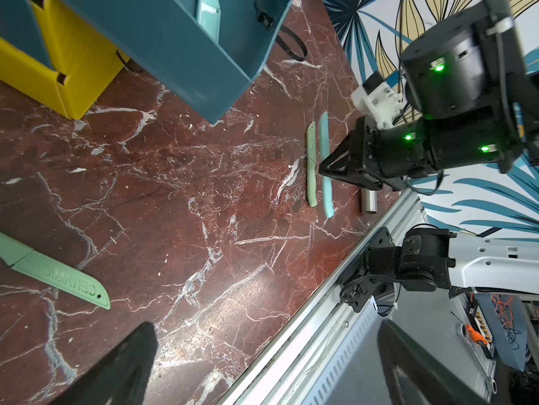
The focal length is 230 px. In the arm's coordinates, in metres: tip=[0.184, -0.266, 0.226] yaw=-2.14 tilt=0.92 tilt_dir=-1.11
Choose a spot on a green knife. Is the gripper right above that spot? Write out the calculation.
Green knife: pixel (31, 265)
Spot straight below the gripper: (163, 291)
Error right in the picture ≈ -0.117 m
Error up in the picture ≈ 0.027 m
Picture right, in the arm's axes = (cos(yaw), sin(yaw)) = (cos(-2.14), sin(-2.14)) = (-0.539, -0.842)
Picture up, in the arm's axes = (-sin(yaw), cos(yaw)) = (0.842, -0.539)
Move = error right × picture right + error up × picture up = -0.117 × (-0.539, -0.842) + 0.027 × (0.842, -0.539) = (0.086, 0.084) m
New position = tip + move = (0.184, -0.266) + (0.086, 0.084) = (0.270, -0.182) m
Distance to move = √(0.086² + 0.084²) = 0.120 m
Lined up (within 0.02 m)? 0.120 ≥ 0.02, so no
